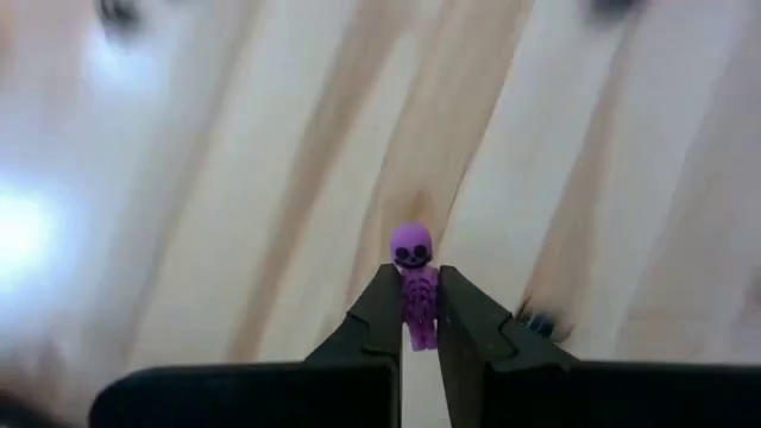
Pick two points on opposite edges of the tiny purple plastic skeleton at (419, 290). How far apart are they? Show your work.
Physical span ≈ 3.4 cm
Endpoints: (406, 224), (431, 349)
Apparent span = sqrt((431 - 406)^2 + (349 - 224)^2) = 127 px
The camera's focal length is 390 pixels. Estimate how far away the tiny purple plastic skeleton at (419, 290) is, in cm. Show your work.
Distance = focal length * physical span / apparent span = 390 * 3.4 / 127 = 10.4 cm
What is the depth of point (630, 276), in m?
0.179
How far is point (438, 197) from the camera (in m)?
0.192
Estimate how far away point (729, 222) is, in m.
0.174
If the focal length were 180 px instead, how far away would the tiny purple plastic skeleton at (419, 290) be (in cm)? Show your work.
Distance = focal length * physical span / apparent span = 180 * 3.4 / 127 = 4.8 cm
